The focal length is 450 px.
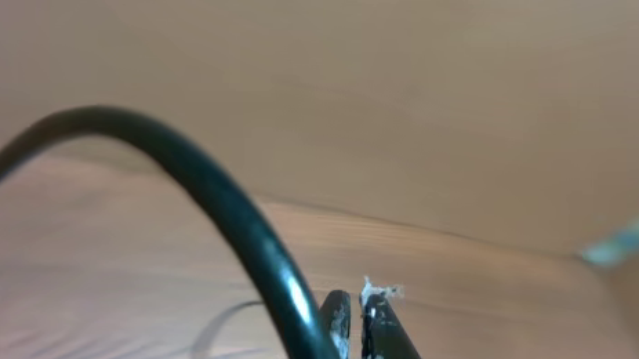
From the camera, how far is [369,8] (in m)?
0.532

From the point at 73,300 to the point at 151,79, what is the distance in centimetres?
28.3

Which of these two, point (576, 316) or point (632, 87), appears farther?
point (576, 316)

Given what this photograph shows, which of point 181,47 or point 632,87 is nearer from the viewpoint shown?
point 181,47

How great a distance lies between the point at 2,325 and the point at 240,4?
0.440 meters

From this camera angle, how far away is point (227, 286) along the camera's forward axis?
26.05 inches

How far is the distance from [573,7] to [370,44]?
0.268 m

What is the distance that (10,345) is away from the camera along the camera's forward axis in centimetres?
52.0

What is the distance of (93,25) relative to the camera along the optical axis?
20.84 inches

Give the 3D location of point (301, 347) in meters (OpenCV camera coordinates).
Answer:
(-0.002, 0.024, 0.066)

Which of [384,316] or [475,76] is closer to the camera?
[384,316]

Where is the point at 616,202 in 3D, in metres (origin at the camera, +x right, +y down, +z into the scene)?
(0.628, 0.049, 0.890)

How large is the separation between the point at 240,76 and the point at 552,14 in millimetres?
417

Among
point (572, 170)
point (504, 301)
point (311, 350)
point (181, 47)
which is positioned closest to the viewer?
point (311, 350)

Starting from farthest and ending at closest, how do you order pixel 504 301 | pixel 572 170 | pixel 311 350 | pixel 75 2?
1. pixel 504 301
2. pixel 572 170
3. pixel 75 2
4. pixel 311 350

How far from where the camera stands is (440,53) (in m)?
0.585

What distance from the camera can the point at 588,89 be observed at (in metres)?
0.647

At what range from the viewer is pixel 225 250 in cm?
69.5

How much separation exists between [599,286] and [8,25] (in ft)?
4.070

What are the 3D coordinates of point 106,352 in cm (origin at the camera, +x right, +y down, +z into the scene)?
(-24.3, 19.9, 55.1)

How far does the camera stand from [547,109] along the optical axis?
67.7 cm

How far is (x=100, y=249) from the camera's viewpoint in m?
0.621

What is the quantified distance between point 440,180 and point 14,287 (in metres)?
0.626
